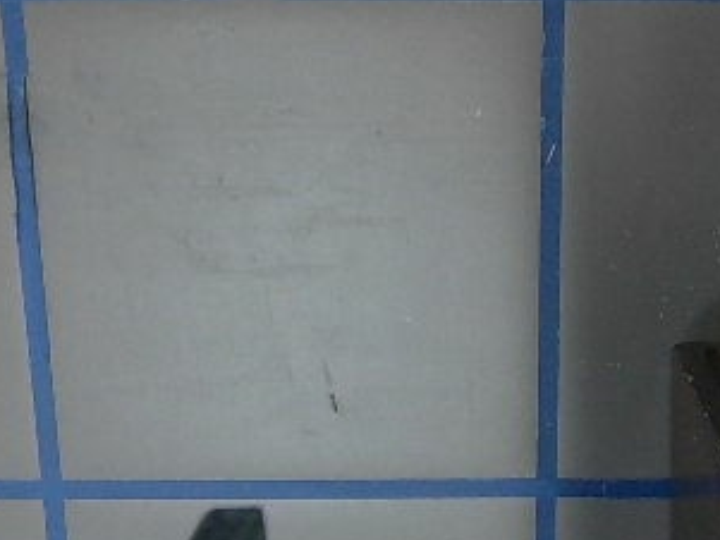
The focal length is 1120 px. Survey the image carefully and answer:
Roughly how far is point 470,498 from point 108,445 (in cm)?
17.3

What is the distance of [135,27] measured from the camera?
0.508 m

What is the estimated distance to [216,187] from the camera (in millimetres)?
520

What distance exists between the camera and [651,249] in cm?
50.1

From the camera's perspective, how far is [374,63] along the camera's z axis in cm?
49.8

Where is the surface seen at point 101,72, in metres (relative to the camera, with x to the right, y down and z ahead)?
(-0.113, -0.088, 0.515)

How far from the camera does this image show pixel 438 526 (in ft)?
1.783

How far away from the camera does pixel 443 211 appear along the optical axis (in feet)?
1.671

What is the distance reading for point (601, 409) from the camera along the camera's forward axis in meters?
0.521

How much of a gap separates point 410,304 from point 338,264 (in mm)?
38

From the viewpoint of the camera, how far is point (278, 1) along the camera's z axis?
49.8 centimetres

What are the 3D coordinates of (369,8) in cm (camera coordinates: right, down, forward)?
(0.4, -11.5, 49.3)

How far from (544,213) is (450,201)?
43mm

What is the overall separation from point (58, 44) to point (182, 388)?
165 mm

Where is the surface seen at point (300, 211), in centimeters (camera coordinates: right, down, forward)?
(-2.7, -2.7, 51.8)

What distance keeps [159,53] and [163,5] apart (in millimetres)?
21

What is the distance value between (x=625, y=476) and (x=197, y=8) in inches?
11.50

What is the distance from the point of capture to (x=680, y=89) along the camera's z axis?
1.586ft
